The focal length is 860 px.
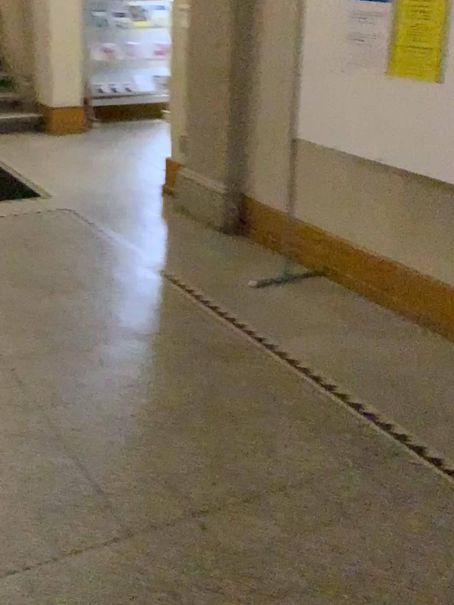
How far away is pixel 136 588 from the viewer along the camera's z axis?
87.9 inches

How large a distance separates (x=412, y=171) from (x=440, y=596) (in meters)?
1.69

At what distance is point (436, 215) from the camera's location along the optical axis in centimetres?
376

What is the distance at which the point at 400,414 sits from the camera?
3.16m

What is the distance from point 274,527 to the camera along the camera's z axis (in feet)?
8.22

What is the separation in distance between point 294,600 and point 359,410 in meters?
1.05

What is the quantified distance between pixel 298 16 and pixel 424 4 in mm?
1001

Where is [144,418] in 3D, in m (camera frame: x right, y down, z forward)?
(-0.29, 0.40, 3.04)

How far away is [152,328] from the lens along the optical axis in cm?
375

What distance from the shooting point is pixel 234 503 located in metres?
2.60

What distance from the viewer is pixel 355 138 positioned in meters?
3.65

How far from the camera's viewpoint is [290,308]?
159 inches

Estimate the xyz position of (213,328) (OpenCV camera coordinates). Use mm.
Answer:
(-60, 114, 3782)

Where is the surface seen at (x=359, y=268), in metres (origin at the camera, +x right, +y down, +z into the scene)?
(0.63, -0.17, 4.17)

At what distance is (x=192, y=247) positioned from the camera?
4.77 m
